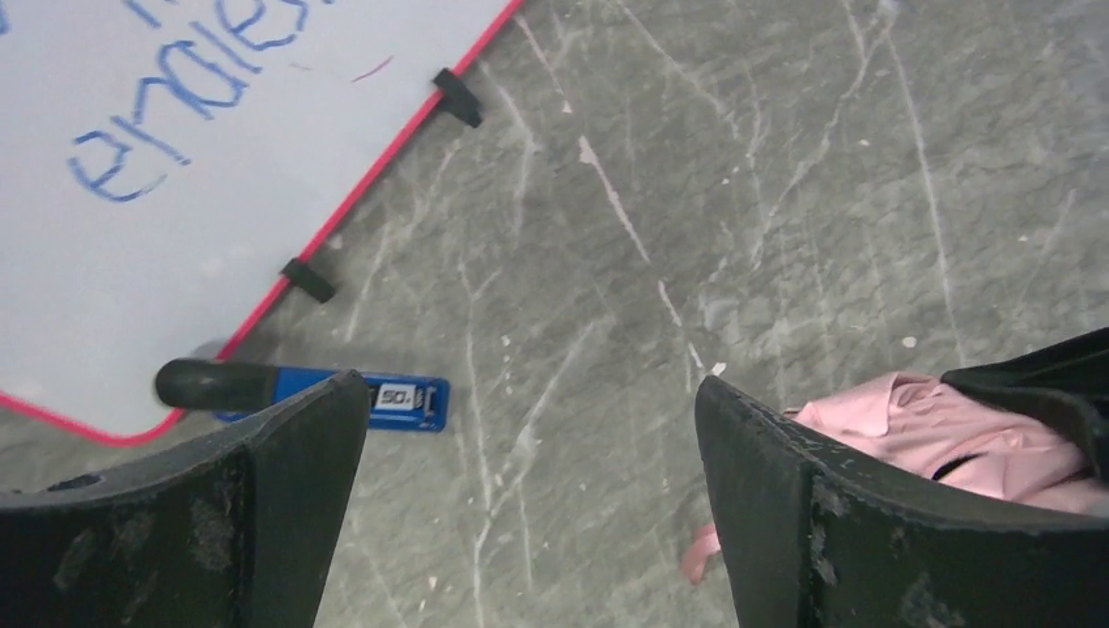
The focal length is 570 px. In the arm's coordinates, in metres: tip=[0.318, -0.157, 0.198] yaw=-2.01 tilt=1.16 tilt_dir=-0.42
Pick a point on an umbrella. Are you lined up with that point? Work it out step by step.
Umbrella: at (929, 425)
Spot straight below the gripper: (561, 436)
Offset right in the picture ≈ 0.172 m
Offset up in the picture ≈ 0.000 m
Picture right, in the arm's axes = (cos(yaw), sin(yaw)) = (cos(-2.01), sin(-2.01)) = (-0.425, -0.905)
Picture up, in the arm's axes = (-sin(yaw), cos(yaw)) = (0.905, -0.425)
Move = offset right × picture right + offset up × picture up = 0.172 × (-0.425, -0.905) + 0.000 × (0.905, -0.425) = (-0.073, -0.156) m
Target = tip + move = (0.318, -0.157) + (-0.073, -0.156) = (0.245, -0.313) m
Length of the move = √((-0.073)² + (-0.156)²) = 0.172 m
Lined up (within 0.02 m)? 0.172 ≥ 0.02, so no
